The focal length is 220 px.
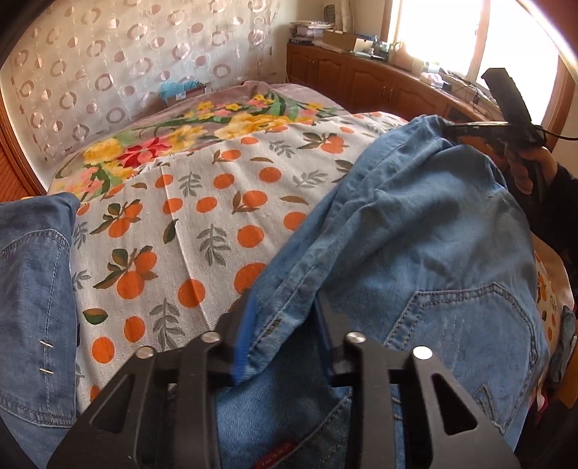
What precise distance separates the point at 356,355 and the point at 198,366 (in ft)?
0.181

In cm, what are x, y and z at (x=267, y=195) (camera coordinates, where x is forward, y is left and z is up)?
(19.7, 1.4, 4.3)

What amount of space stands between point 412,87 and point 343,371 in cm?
153.4

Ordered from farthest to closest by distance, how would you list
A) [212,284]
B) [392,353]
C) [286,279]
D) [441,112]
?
[441,112] > [212,284] > [286,279] > [392,353]

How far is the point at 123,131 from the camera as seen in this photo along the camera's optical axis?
0.785 metres

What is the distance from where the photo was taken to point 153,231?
17.2 centimetres

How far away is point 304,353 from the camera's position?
110 mm

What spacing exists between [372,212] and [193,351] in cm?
13.7

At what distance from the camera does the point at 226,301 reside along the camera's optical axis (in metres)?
0.143

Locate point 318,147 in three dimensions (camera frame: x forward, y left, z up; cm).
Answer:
(24.4, -4.2, 11.3)

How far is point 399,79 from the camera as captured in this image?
0.974 meters

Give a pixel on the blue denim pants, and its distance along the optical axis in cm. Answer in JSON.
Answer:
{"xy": [426, 231], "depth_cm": 14.8}

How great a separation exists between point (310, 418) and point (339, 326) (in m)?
0.057

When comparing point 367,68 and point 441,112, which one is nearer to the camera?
point 441,112

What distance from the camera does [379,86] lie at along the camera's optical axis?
3.692ft

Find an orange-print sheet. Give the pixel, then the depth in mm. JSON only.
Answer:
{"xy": [216, 216], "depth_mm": 182}

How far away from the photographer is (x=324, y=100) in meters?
1.034

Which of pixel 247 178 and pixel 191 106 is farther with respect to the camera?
pixel 191 106

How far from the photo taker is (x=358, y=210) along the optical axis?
15.1 centimetres
